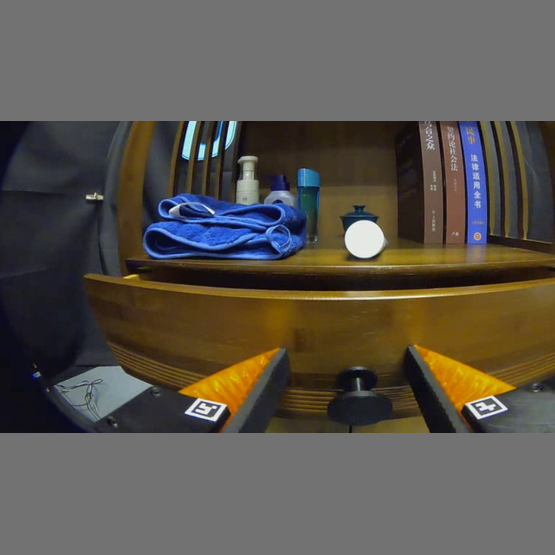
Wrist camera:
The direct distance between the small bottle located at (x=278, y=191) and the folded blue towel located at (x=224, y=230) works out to 23.0 centimeters.
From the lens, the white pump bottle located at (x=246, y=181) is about 41.7 centimeters away.
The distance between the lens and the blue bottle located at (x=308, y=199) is 39.1 centimeters.
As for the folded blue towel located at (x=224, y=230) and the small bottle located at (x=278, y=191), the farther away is the small bottle.
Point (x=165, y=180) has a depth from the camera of 93.3 centimeters.
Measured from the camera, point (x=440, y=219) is 31.6 centimeters away.
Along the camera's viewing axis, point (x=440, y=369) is 9.9 centimeters out.
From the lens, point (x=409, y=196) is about 38.7 centimeters away.
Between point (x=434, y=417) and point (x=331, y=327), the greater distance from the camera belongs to point (x=331, y=327).
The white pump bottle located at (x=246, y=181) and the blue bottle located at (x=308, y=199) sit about 12.5 centimeters from each other.
